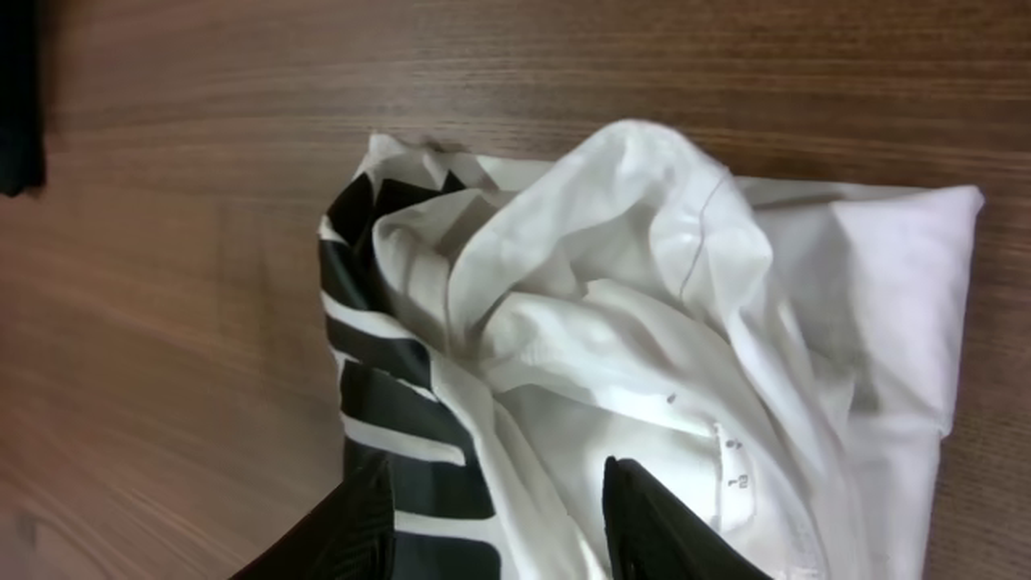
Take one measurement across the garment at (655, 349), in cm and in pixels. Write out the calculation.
True span ≈ 20.1 cm
Opposite edges: (333, 348), (957, 351)
Apparent span = √((957 − 333)² + (351 − 348)²) = 624 px
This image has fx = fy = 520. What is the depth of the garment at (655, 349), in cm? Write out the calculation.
Depth = focal length × true span ÷ apparent span = 520 × 20.1 ÷ 624 = 16.8 cm
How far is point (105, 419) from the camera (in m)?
0.409
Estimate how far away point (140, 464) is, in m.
0.393
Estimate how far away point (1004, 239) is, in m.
0.152
